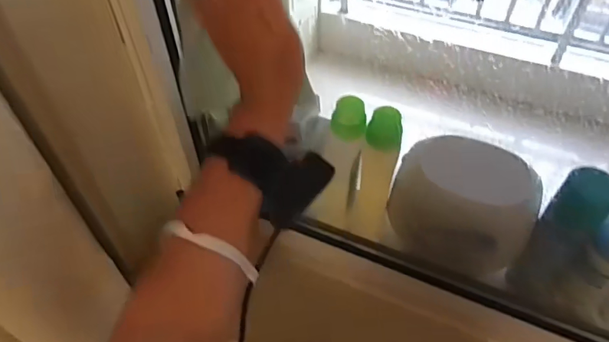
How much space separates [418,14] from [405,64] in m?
0.298

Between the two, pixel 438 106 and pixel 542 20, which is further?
pixel 438 106

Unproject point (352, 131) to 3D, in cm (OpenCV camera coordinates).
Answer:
(5.6, -4.7, 54.8)

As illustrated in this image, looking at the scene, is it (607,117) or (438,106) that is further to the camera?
(438,106)

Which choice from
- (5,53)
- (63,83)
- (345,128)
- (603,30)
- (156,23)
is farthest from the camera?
(603,30)

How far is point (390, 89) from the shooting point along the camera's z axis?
2.826m

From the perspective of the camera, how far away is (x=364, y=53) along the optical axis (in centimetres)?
274.0

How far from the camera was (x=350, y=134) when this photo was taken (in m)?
0.550

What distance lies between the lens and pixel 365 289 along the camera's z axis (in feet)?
2.026

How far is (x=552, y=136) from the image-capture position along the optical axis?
8.300 feet

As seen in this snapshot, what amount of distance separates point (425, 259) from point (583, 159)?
2.335 meters

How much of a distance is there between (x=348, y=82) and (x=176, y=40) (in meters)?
2.447

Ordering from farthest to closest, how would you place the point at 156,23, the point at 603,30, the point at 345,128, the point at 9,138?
the point at 603,30, the point at 345,128, the point at 156,23, the point at 9,138

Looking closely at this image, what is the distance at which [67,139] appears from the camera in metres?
0.435

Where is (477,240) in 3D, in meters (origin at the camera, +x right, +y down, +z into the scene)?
(0.197, 0.079, 0.531)

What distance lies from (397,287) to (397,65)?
2296 mm

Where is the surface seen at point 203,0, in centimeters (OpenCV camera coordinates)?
(-8.4, -14.2, 38.8)

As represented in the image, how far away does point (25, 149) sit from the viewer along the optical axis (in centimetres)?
32.5

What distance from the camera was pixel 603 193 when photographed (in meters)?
0.465

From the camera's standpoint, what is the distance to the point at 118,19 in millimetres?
442

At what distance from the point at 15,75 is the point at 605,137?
8.747 ft

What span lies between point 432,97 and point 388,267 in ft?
7.483

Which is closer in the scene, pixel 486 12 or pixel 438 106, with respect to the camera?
pixel 486 12
